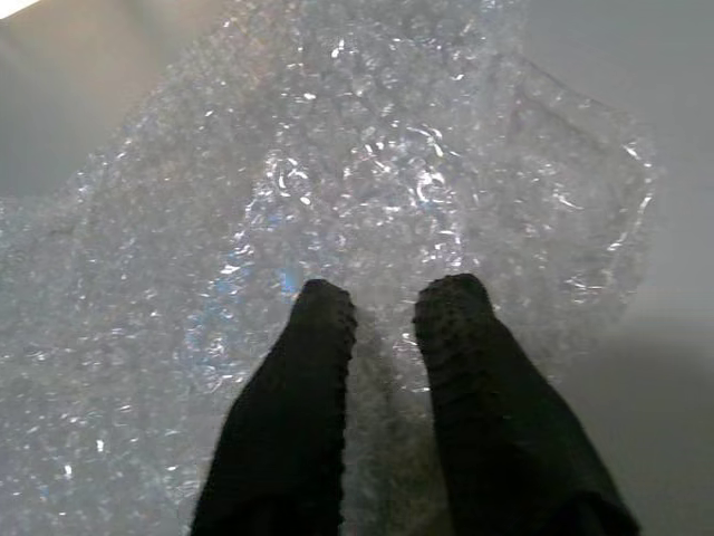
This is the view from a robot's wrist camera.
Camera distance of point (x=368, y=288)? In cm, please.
11.2cm.
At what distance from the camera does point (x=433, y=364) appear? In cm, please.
Estimated at 8.1cm.
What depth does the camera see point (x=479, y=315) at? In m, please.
It's about 0.079m away.
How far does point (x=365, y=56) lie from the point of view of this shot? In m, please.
I'd say 0.133m.
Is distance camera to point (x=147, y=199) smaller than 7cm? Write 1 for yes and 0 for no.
0
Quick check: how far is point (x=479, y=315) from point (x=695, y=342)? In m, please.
Somewhere around 0.051m.
